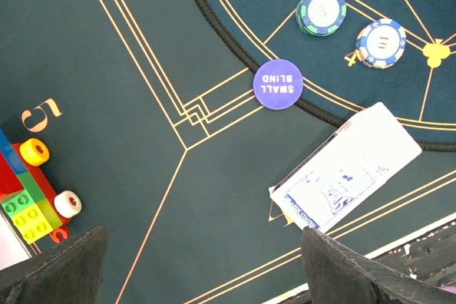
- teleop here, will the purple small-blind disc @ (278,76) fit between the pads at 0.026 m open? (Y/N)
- N
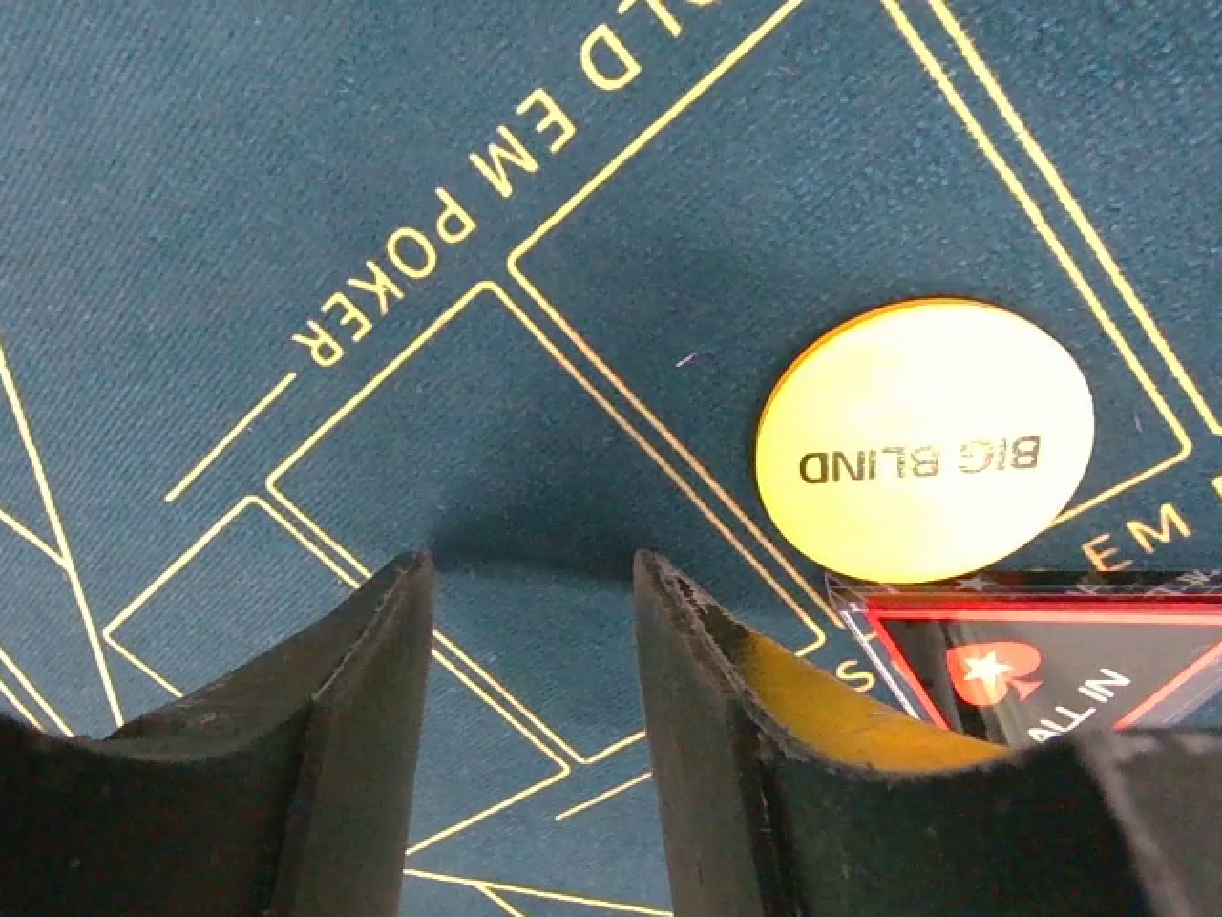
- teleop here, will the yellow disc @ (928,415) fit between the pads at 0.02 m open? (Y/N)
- N
